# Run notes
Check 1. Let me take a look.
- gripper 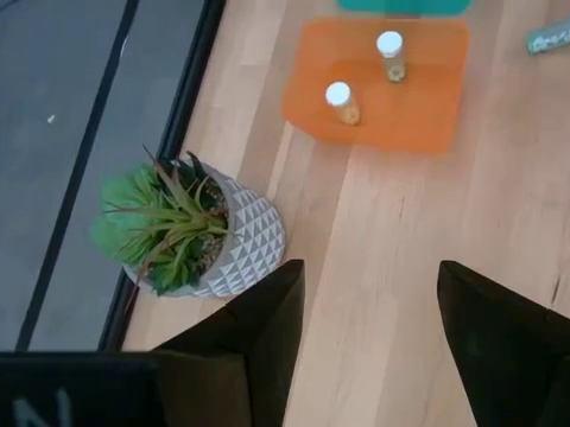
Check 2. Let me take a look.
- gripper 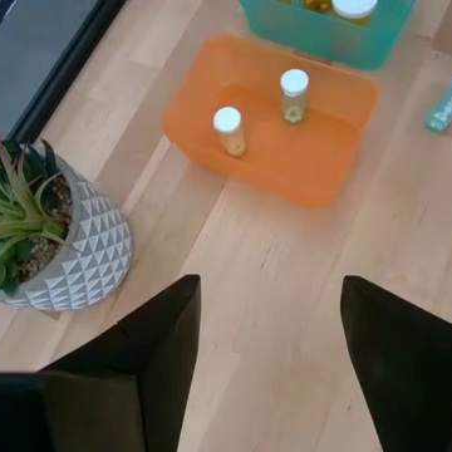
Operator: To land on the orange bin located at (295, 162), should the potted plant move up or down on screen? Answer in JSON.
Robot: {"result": "up"}
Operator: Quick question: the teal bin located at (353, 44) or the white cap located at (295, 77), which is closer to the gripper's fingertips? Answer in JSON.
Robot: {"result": "white cap"}
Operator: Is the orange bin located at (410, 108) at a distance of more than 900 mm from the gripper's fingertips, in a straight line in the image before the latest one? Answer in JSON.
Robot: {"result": false}
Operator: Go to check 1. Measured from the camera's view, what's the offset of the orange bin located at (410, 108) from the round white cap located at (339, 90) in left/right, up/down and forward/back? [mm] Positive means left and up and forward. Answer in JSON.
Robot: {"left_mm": -84, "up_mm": -7, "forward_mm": 41}
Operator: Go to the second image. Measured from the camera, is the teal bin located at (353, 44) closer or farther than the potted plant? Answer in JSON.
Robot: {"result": "farther"}
